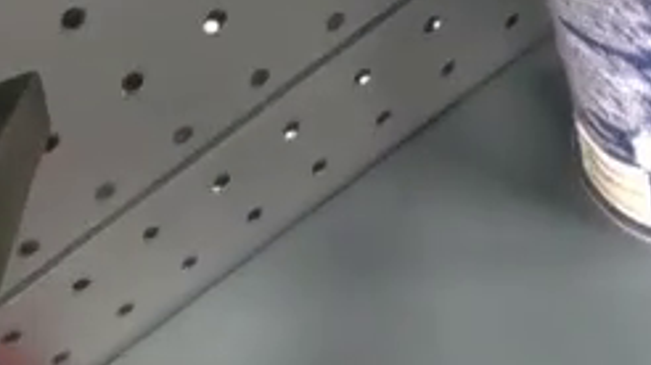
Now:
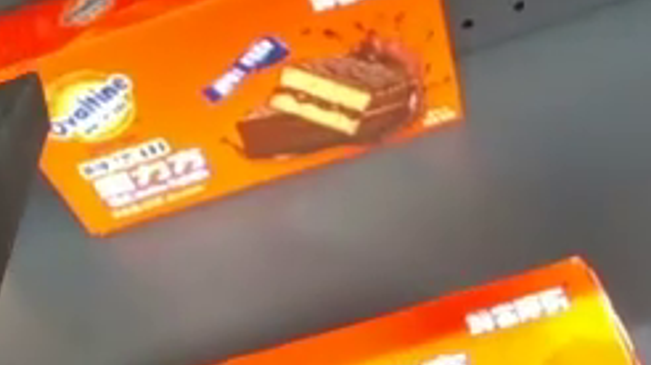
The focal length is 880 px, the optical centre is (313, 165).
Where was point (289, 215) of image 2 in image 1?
out of view
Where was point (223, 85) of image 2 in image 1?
out of view
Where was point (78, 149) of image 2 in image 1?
out of view
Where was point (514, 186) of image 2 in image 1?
out of view
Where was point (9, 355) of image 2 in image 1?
out of view
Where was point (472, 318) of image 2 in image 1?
out of view
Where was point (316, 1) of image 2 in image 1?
out of view
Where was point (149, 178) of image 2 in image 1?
out of view
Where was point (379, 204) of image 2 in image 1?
out of view
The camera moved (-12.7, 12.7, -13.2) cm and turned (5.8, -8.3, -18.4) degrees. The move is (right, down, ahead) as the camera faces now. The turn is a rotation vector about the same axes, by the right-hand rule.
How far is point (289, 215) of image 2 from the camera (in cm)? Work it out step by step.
Match in image 1: out of view, so can't triangulate
Estimated depth: about 37.3 cm
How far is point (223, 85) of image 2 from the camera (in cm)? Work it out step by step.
Match in image 1: out of view, so can't triangulate
Estimated depth: about 34.7 cm
